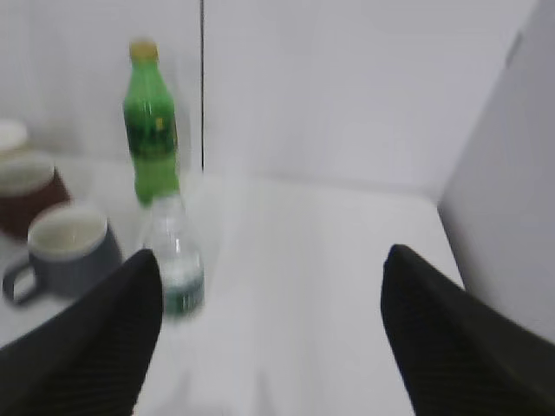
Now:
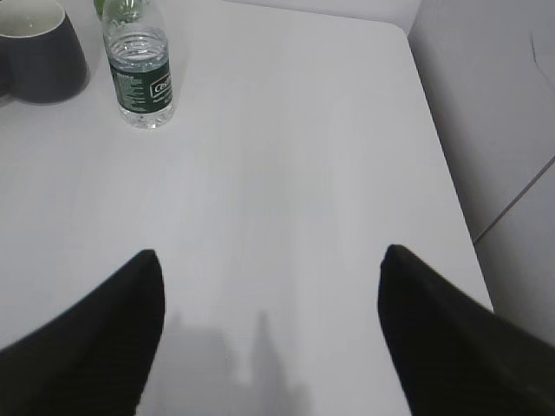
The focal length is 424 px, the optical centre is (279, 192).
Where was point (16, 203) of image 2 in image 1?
hidden
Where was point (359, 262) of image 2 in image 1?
out of view
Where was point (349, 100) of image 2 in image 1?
hidden
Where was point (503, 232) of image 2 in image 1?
out of view
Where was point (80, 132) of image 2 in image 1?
hidden
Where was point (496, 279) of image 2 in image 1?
out of view
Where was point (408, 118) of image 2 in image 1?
hidden
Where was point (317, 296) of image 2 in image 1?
out of view
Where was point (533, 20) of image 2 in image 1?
out of view
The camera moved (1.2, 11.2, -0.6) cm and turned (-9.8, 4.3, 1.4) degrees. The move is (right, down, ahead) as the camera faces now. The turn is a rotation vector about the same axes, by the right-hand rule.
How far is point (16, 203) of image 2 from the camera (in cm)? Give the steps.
Match in image 1: hidden, so can't triangulate
Depth ≈ 38.5 cm
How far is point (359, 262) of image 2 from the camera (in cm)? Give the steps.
Match in image 1: out of view, so can't triangulate
Depth ≈ 39.0 cm
